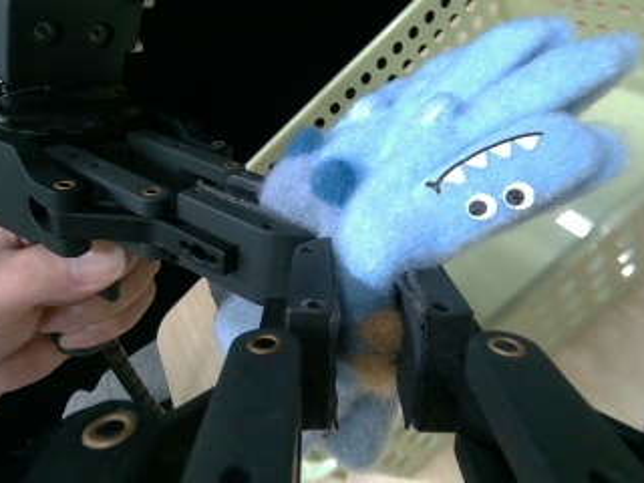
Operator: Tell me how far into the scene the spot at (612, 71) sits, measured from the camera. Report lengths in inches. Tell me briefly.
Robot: Along the camera's viewing axis, the spot at (612, 71) is 3.4 inches out.
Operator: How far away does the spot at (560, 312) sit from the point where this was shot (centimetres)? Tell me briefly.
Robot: Relative to the camera, the spot at (560, 312) sits at a depth of 18.7 centimetres.
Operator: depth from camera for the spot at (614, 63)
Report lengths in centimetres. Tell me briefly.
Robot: The range from the camera to the spot at (614, 63) is 8.6 centimetres.
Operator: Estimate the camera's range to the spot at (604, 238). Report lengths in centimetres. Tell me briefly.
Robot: From the viewpoint of this photo, the spot at (604, 238) is 15.6 centimetres away.
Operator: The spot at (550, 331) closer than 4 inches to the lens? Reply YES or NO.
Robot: NO
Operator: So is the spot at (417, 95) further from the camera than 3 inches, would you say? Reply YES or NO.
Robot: YES
